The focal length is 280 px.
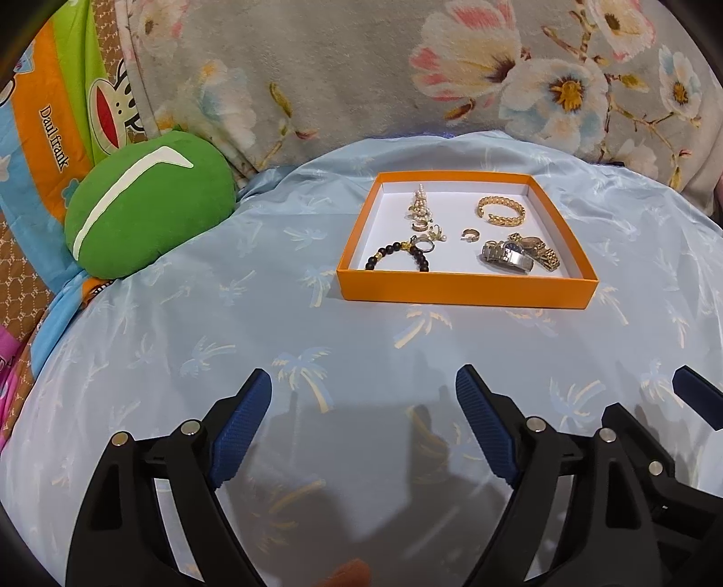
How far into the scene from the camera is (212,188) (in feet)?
1.309

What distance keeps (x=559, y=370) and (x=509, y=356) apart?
0.122ft

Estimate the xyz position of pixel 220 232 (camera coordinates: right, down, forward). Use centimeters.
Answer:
(-19.5, -8.4, 34.3)

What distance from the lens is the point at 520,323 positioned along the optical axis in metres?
0.175

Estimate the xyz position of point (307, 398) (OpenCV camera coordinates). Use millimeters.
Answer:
(-32, 63, 157)

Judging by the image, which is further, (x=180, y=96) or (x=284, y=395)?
(x=180, y=96)

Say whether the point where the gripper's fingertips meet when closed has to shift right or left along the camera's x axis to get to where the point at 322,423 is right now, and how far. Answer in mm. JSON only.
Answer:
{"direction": "left", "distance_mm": 21}

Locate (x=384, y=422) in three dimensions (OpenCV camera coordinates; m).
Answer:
(0.012, 0.070, 0.139)

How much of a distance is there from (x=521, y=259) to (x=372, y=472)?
0.196 metres

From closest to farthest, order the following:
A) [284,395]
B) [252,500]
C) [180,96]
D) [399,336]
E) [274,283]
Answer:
1. [252,500]
2. [284,395]
3. [399,336]
4. [274,283]
5. [180,96]

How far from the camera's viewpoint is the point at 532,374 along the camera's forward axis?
0.469ft

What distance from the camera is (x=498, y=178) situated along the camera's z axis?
30.4 cm

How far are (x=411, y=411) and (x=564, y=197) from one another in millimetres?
340

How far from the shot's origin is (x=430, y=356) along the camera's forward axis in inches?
6.64

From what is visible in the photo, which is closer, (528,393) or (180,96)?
(528,393)

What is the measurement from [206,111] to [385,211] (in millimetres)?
395

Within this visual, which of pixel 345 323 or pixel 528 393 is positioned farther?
pixel 345 323

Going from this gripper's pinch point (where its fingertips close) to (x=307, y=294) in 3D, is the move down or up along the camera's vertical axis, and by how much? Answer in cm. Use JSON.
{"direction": "up", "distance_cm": 3.4}

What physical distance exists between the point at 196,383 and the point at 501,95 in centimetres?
52.1

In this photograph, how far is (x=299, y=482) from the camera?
116 mm

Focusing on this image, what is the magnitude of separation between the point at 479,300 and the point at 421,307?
0.145ft

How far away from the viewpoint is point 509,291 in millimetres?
180

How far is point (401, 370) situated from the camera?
16.4 cm

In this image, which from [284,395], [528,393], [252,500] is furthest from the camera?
[284,395]

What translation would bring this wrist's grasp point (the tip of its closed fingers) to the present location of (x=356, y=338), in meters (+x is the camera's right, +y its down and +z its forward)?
(-0.003, -0.004, 0.059)

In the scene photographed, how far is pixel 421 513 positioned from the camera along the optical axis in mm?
97

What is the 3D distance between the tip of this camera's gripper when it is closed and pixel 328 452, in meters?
0.052
